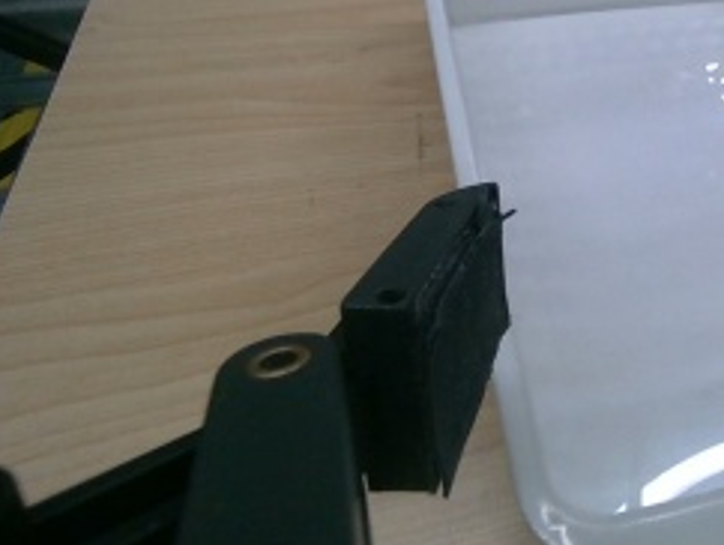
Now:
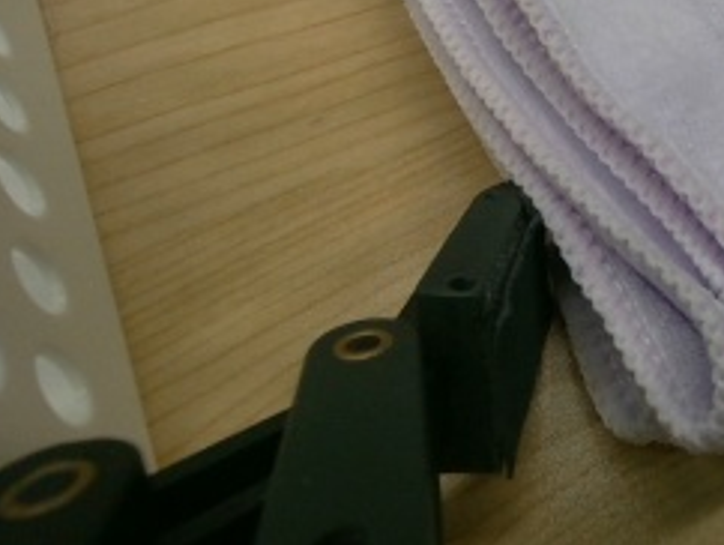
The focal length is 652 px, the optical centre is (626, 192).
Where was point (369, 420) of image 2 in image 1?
on the gripper
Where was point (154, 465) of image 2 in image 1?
on the gripper
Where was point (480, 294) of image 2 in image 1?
on the gripper
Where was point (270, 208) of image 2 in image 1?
out of view
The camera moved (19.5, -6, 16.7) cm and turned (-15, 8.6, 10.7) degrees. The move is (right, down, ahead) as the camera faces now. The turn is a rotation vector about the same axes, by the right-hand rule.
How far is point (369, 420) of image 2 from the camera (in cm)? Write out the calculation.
In image 1: it moves with the camera, so can't triangulate
Estimated depth ≈ 5.5 cm
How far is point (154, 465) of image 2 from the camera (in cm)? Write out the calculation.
In image 1: it moves with the camera, so can't triangulate
Estimated depth ≈ 8.9 cm
